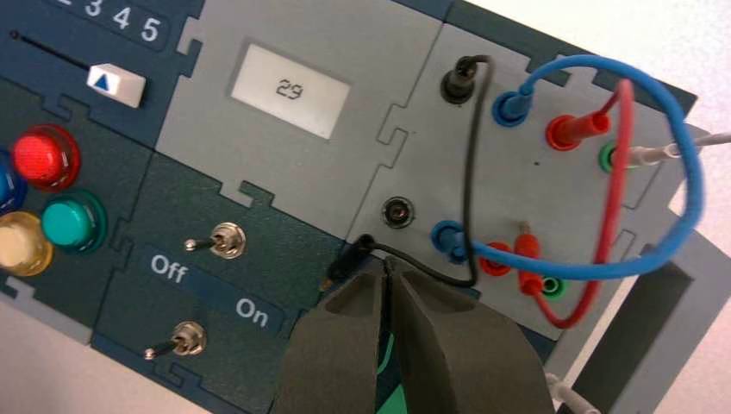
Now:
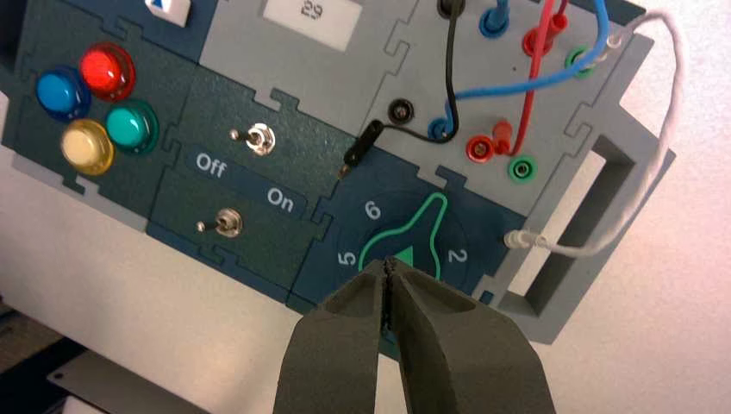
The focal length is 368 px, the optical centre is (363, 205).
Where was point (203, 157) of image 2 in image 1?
[160, 259]
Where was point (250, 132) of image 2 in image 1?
[214, 233]
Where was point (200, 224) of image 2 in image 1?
[149, 351]
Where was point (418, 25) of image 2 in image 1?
[417, 110]
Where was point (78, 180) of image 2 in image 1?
[10, 282]
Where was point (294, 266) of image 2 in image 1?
[268, 393]
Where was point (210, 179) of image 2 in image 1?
[168, 285]
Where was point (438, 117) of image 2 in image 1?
[445, 220]
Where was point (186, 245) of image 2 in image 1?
[139, 362]
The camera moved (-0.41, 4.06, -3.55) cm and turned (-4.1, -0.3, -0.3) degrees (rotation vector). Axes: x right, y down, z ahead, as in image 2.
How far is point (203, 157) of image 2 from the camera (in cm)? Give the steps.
In image 1: (160, 259)
Lens distortion: small
Corrected for the turn = (160, 259) rotated by (4.1, 0.3, 0.3) degrees = (164, 231)
Disparity in y = 231 - 157 = 74 px
Pixels from centre = 231 - 205 = 26 px
Depth = (focal length · move down - pixels from centre · move ahead) / disparity = (368 · 4.06 - 26 · (-3.55)) / 74 = (1494.08 - (-92.3)) / 74 = 1586.38 / 74 = 21.4 cm
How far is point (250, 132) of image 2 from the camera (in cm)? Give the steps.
In image 1: (214, 233)
Lens distortion: small
Corrected for the turn = (214, 233) rotated by (4.1, 0.3, 0.3) degrees = (217, 206)
Disparity in y = 206 - 132 = 74 px
Pixels from centre = 206 - 205 = 1 px
Depth = (focal length · move down - pixels from centre · move ahead) / disparity = (368 · 4.06 - 1 · (-3.55)) / 74 = (1494.08 - (-3.55)) / 74 = 1497.63 / 74 = 20.2 cm
